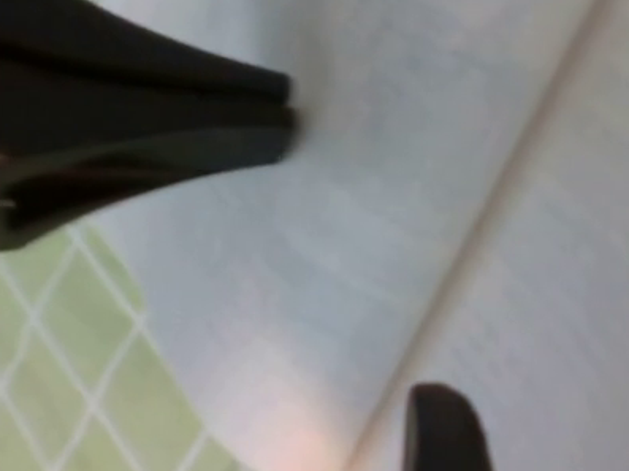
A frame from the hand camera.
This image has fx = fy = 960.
When you look at this photo, can you tell me which of the two, pixel x=227, y=124 or pixel x=5, y=451, is positioned farther away from the camera that took it?
pixel x=5, y=451
Work out how far pixel x=328, y=84 is from the camera's viewpoint. [cm] Roughly is fine. Say it as you would aloud.
twenty-four centimetres
Can you tell if pixel x=24, y=402 is closer to the camera than pixel x=285, y=206?
nope
In this photo, does pixel x=377, y=417 lie less than 43 centimetres from the point the shot was taken from?
yep
